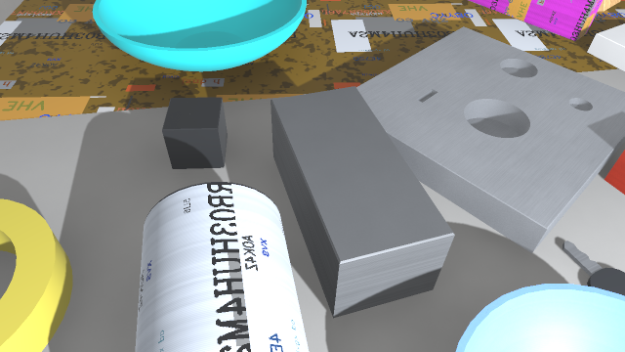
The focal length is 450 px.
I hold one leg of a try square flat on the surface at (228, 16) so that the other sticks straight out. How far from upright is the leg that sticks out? ~30°.
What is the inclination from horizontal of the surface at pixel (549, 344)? ~42°.
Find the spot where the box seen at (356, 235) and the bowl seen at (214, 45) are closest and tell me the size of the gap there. ~7.1 cm.
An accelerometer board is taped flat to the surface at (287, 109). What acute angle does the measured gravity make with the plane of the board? ~90°.
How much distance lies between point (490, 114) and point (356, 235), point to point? ~18.9 cm.
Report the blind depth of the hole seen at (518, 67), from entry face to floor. ~0.8 cm.
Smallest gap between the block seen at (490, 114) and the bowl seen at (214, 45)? ~6.8 cm.
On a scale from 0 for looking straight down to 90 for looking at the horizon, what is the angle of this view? ~45°.
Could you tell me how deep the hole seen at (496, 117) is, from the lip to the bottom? ~1.7 cm.
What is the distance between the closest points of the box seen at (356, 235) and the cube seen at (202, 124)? ~3.3 cm.
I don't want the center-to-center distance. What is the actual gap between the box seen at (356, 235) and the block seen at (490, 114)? ~0.6 cm.
